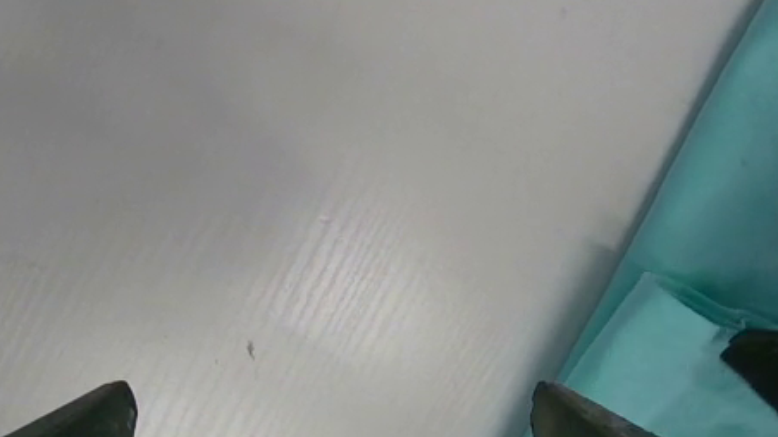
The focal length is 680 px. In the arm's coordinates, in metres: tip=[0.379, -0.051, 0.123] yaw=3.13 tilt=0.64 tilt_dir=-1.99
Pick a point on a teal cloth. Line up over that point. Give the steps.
Teal cloth: pixel (765, 222)
Where the gripper would land: (251, 280)
Error right in the picture ≈ 0.220 m
Error up in the picture ≈ 0.013 m
Picture right, in the arm's axes = (cos(yaw), sin(yaw)) = (cos(3.13), sin(3.13)) = (-1.000, 0.012)
Picture up, in the arm's axes = (-sin(yaw), cos(yaw)) = (-0.012, -1.000)
Move = error right × picture right + error up × picture up = 0.220 × (-1.000, 0.012) + 0.013 × (-0.012, -1.000) = (-0.220, -0.010) m
Target = tip + move = (0.379, -0.051) + (-0.220, -0.010) = (0.159, -0.061) m
Distance to move = √((-0.220)² + (-0.010)²) = 0.220 m
Lined up before the move (within 0.02 m)? 0.220 ≥ 0.02, so no
